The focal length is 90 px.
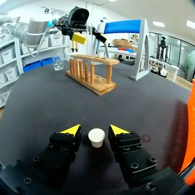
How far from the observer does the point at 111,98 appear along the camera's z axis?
0.692ft

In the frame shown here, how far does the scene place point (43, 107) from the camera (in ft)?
0.578

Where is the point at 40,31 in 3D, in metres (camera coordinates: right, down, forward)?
(-0.248, -0.288, 0.227)

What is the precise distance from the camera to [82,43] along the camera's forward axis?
19.5 centimetres

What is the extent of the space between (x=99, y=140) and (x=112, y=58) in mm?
3573

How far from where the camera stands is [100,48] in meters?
2.317

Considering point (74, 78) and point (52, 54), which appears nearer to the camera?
point (74, 78)

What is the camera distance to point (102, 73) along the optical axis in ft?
1.213

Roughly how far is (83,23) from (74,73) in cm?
20.2

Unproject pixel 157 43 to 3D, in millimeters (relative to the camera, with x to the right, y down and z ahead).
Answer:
(3841, -3411, 3646)

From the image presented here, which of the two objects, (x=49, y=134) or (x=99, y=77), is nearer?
(x=49, y=134)

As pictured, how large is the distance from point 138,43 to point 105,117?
301 mm

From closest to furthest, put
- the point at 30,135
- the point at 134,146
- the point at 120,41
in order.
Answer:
the point at 134,146 → the point at 30,135 → the point at 120,41

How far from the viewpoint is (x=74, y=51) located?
1872 millimetres

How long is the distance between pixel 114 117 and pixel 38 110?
17.0 centimetres

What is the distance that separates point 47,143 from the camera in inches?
4.08

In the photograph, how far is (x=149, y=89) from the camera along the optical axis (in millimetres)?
244
